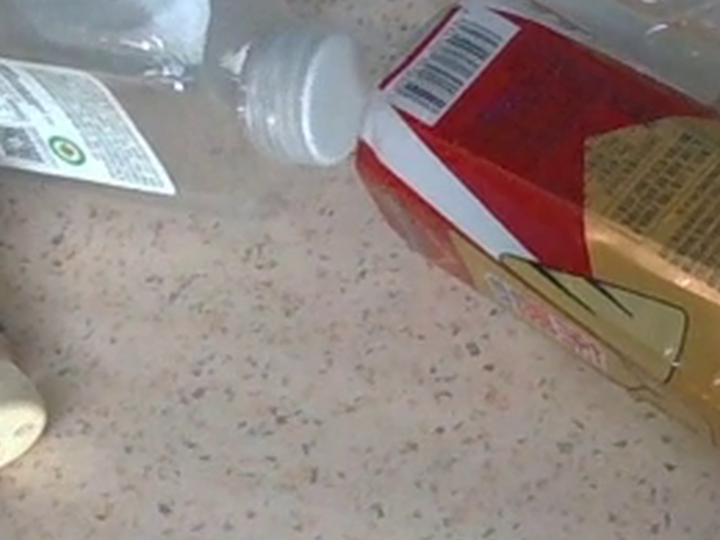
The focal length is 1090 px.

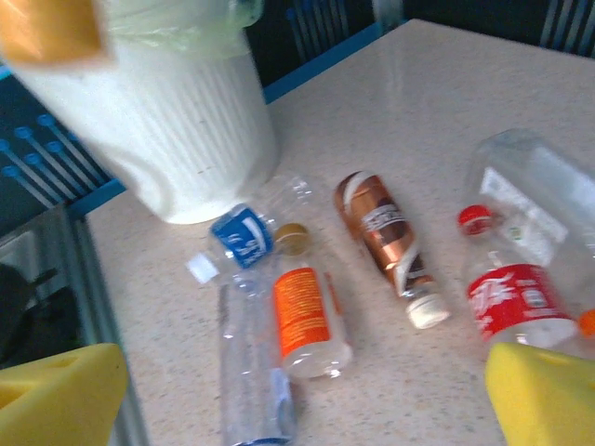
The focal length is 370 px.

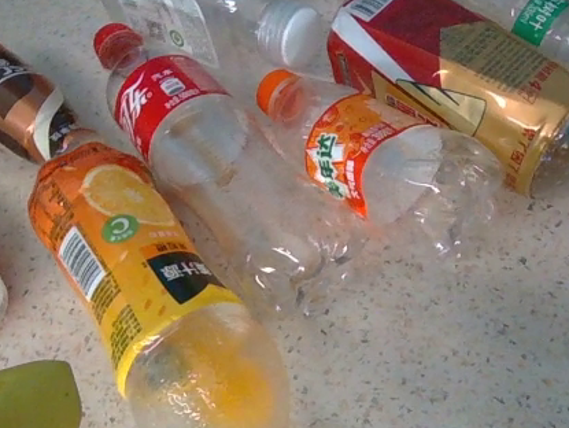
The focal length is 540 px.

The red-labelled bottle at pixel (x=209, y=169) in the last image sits 27 cm from the camera.
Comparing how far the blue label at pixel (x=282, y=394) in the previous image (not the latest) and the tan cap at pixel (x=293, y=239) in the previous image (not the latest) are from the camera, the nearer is the blue label.
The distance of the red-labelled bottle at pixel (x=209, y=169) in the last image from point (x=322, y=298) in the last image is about 9 cm.
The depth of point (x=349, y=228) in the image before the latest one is 37 cm.
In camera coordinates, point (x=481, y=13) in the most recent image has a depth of 29 cm.
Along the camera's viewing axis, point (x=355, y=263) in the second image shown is 39 cm out.
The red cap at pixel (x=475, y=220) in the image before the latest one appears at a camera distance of 33 cm.
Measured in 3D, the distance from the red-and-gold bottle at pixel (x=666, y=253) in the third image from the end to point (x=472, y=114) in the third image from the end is 6 cm.
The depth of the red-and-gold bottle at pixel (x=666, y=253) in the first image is 23 cm.
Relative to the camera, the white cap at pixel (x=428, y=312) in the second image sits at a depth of 30 cm.
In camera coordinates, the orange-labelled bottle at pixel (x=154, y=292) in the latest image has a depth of 23 cm.
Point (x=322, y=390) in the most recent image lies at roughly 25 cm from the camera.
